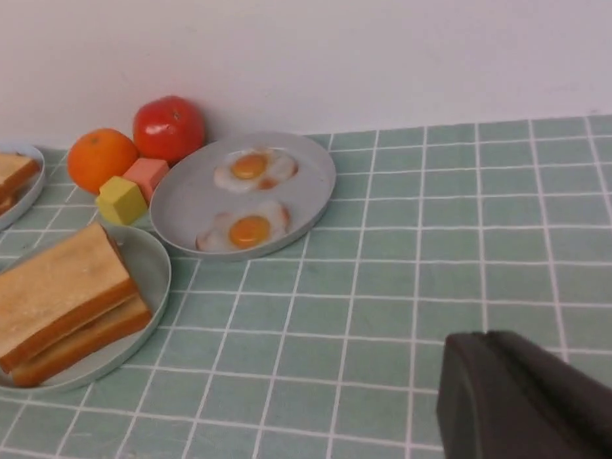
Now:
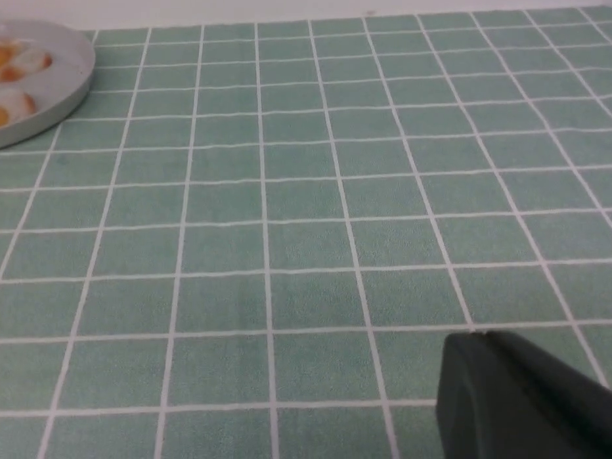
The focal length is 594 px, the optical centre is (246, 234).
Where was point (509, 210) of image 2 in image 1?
out of view
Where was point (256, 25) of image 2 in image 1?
[477, 125]
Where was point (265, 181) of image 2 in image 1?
[487, 302]
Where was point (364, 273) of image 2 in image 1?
hidden
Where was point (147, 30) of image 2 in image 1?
[375, 133]
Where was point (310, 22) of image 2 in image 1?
[531, 122]
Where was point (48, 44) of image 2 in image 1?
[294, 152]
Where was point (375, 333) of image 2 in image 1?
out of view
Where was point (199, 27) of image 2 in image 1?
[422, 129]
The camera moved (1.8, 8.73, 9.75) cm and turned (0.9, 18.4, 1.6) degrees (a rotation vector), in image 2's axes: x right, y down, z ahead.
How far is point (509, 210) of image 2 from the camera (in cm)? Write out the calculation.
Match in image 1: out of view, so can't triangulate
Depth ≈ 34.1 cm
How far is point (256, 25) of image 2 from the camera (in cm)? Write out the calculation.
Match in image 1: (477, 125)
Lens distortion: small
Corrected for the turn = (477, 125) rotated by (-0.9, -18.4, -1.6) degrees = (273, 138)
Shift in y = 138 - 25 = 113 px
Pixels from centre = 138 - 234 = -96 px
Depth = (focal length * move down - pixels from centre * move ahead) / shift = (594 * 8.73 - (-96) * 9.75) / 113 = (5185.62 - (-936)) / 113 = 6121.62 / 113 = 54.2 cm
